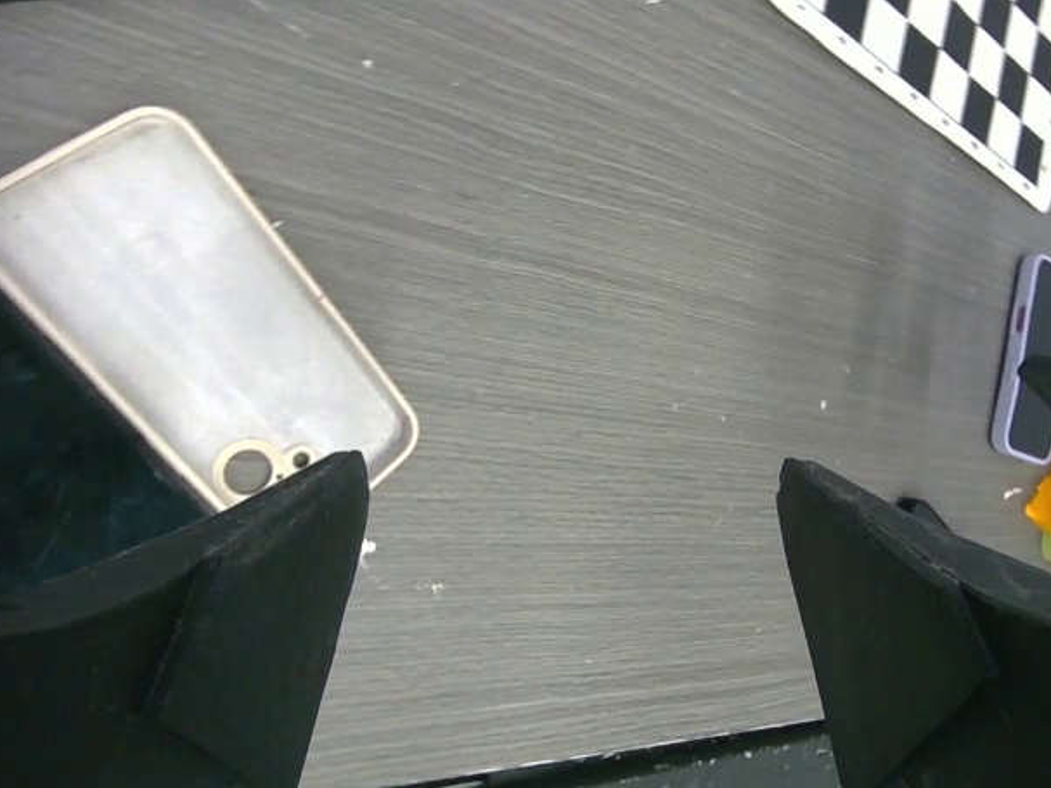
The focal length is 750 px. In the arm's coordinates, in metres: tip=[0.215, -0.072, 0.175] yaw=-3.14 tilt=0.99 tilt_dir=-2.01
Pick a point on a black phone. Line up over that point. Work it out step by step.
Black phone: at (9, 484)
Going straight down, the gripper lands at: (340, 415)
Gap right in the picture ≈ -0.102 m
Gap up in the picture ≈ -0.017 m
Picture right, in the arm's axes = (cos(yaw), sin(yaw)) = (cos(-3.14), sin(-3.14)) = (-1.000, -0.002)
Picture up, in the arm's axes = (-sin(yaw), cos(yaw)) = (0.002, -1.000)
Move = gap right × picture right + gap up × picture up = -0.102 × (-1.000, -0.002) + (-0.017) × (0.002, -1.000) = (0.102, 0.017) m
Target = tip + move = (0.215, -0.072) + (0.102, 0.017) = (0.317, -0.055) m
Distance to move = √(0.102² + 0.017²) = 0.103 m
Already lined up (within 0.02 m)? 0.103 ≥ 0.02, so no
